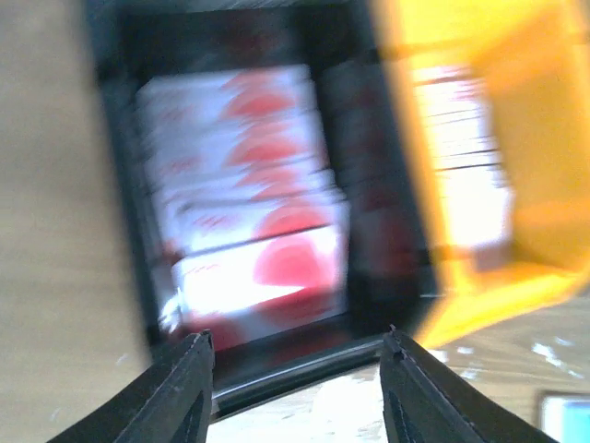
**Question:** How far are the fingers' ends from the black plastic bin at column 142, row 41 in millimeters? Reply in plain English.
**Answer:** 160mm, roughly.

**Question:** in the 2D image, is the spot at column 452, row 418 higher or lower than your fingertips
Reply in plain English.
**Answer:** In the 2D image, the spot at column 452, row 418 appears lower than the fingertips.

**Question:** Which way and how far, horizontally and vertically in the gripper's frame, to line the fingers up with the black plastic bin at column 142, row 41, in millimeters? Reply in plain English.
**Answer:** It's 73mm to the left and 78mm up in the gripper's frame.

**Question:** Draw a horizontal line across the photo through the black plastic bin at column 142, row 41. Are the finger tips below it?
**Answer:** Yes.

